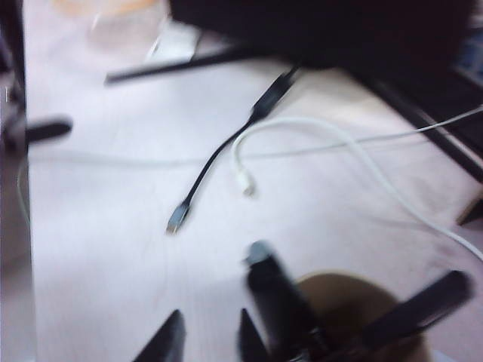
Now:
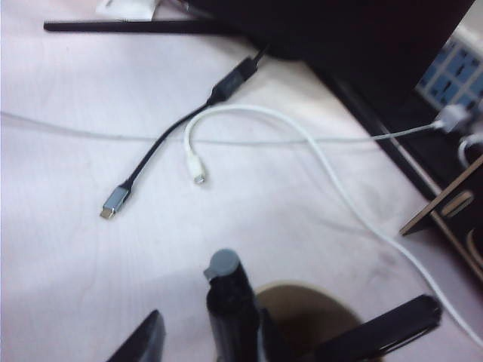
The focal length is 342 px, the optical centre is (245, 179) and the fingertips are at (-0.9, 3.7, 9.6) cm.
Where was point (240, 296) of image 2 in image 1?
[273, 276]
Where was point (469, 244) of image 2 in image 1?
out of view
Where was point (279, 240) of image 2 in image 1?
[329, 240]
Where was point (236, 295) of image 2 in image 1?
[270, 275]
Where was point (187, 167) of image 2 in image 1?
[237, 182]
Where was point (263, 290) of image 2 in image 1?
[305, 279]
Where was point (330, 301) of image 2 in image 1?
[370, 287]
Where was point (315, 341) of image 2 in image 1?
[362, 325]
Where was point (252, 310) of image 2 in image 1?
[283, 285]
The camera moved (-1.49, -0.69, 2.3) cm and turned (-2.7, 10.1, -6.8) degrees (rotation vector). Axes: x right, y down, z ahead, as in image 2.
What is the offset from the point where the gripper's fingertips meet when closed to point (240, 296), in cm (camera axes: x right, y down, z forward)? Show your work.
Match in image 1: (273, 276)
Lens distortion: small
Without the rotation = (273, 276) rotated by (2.7, -10.1, 6.8) degrees = (202, 258)
Parallax in x = 202 - 240 = -38 px
Pixels from centre = 202 - 245 = -43 px
Depth = (focal length × move right - pixels from centre × move ahead) / parallax = (342 × (-1.49) - (-43) × 2.3) / (-38) = (-509.58 - (-98.9)) / (-38) = -410.68 / (-38) = 10.8 cm
Right of the camera = (x - centre x) × depth / focal length = (240 - 245) × 10.8 / 342 = -0.2 cm
Down from the camera = (y - centre y) × depth / focal length = (296 - 179) × 10.8 / 342 = 3.7 cm
From the fingertips = (right, down, depth) - fingertips = (-0.2, 3.7, 10.8) - (-0.9, 3.7, 9.6) = (0.7, 0.0, 1.2) cm
Between the fingers? maybe
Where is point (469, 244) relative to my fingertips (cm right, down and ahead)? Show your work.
Match in image 1: out of view, so can't triangulate
Depth ≈ 26.1 cm
Right of the camera ≈ 16.9 cm
Down from the camera ≈ 4.9 cm
From the fingertips = (right, down, depth) - fingertips = (16.9, 4.9, 26.1) - (-0.9, 3.7, 9.6) = (17.8, 1.2, 16.5) cm
Between the fingers? no
